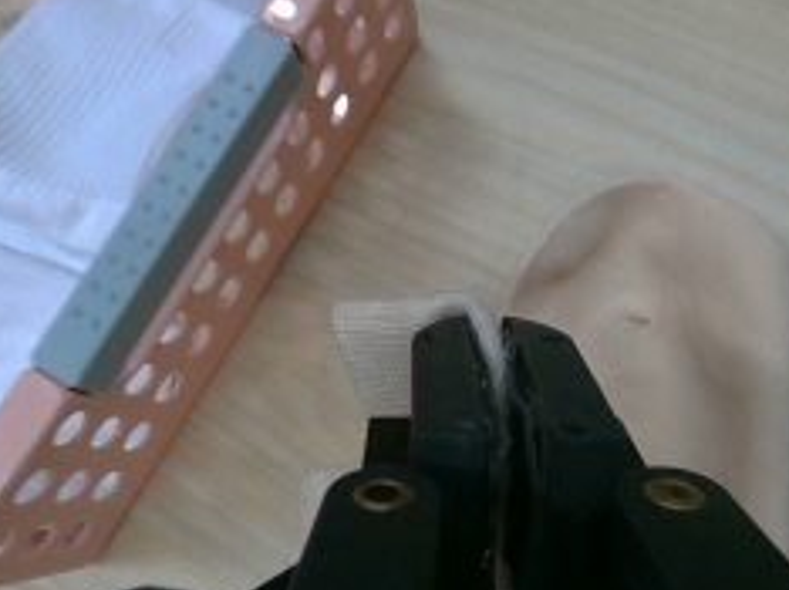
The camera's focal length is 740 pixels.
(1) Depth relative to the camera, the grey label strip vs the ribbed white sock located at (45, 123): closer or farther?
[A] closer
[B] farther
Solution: A
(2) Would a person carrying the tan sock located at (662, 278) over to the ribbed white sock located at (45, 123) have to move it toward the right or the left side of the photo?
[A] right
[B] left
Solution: B
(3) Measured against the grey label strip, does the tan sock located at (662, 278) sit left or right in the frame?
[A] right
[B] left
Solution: A
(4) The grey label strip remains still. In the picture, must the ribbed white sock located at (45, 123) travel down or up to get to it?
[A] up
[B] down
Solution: B
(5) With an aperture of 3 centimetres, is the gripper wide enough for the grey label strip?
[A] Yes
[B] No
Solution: A
